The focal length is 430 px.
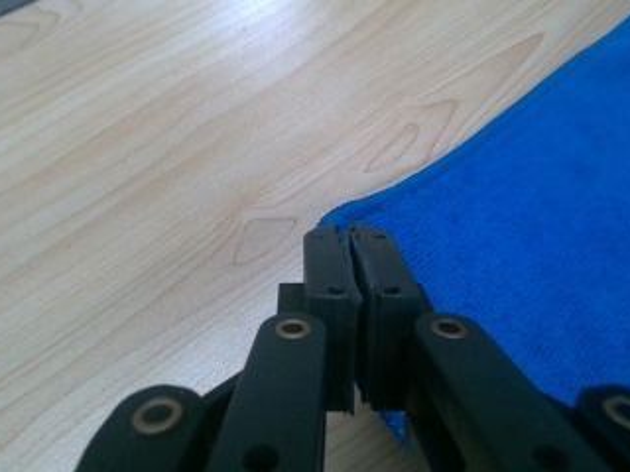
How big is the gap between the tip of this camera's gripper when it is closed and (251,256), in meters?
0.061

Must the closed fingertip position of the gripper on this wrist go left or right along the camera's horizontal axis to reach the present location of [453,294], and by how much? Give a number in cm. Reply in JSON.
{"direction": "right", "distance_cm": 4.7}

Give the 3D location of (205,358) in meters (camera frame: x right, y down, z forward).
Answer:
(-0.038, 0.043, 0.149)

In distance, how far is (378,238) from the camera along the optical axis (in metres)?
0.112

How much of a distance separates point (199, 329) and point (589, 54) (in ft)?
0.761

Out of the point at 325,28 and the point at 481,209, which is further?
the point at 325,28

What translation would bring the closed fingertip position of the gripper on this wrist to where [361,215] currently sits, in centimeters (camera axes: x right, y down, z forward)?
(1.3, -1.6, 6.2)

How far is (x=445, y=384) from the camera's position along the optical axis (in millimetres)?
61

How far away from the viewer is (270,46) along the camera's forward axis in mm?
215

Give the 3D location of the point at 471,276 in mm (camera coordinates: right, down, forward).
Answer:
(61, 16, 168)

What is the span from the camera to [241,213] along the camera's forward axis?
0.174m

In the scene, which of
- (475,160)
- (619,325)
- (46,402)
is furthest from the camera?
(475,160)

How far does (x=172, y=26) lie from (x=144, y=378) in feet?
0.570

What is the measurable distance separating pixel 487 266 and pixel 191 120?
0.141 meters

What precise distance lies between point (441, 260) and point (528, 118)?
0.287 ft

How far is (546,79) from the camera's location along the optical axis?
214 millimetres

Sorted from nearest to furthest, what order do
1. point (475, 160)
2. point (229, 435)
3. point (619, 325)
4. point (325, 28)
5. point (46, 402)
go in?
point (229, 435) < point (46, 402) < point (619, 325) < point (475, 160) < point (325, 28)

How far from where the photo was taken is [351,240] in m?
0.114

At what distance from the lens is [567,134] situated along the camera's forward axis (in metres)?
0.198

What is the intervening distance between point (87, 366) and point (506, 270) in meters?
0.159

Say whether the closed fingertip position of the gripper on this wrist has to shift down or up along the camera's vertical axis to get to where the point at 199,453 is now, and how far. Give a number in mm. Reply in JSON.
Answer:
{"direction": "down", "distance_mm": 21}

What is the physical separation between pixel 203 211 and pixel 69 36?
0.414ft

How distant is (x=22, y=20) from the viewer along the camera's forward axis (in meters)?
0.213

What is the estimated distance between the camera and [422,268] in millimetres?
168

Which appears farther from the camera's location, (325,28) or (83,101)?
(325,28)

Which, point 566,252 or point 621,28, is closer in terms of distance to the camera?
point 566,252

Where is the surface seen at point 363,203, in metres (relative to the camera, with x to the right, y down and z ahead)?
(0.020, -0.013, 0.177)
